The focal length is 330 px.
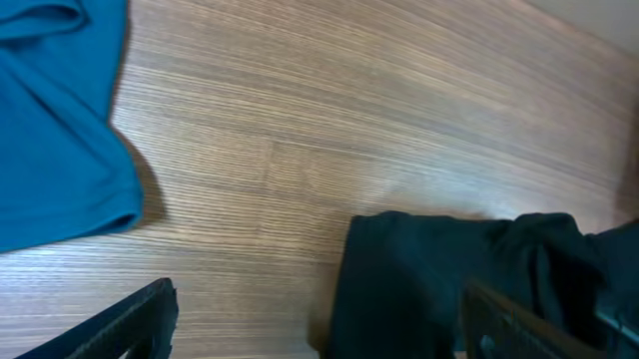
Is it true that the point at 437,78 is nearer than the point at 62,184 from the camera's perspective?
No

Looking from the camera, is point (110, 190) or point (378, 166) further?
point (378, 166)

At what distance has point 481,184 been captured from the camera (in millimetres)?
383

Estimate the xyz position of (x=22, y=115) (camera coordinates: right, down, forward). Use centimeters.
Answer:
(-19.6, -4.3, 21.1)

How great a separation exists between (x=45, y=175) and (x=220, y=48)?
0.540 ft

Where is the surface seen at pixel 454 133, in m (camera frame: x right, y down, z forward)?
(0.157, -0.055, 0.376)

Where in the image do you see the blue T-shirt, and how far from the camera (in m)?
[50,119], 0.214 m

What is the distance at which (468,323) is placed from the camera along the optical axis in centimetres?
9.0

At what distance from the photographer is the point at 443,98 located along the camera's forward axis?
0.38 metres

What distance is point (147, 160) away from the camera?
254 mm

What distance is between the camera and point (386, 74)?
0.35m

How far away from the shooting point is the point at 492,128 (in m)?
0.40

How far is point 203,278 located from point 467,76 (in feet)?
1.21

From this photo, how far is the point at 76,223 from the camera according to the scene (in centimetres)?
21.8

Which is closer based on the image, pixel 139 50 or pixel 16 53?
pixel 16 53

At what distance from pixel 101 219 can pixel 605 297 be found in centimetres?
34.2

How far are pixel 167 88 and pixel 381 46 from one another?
0.22 meters

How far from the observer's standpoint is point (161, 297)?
8.7 centimetres
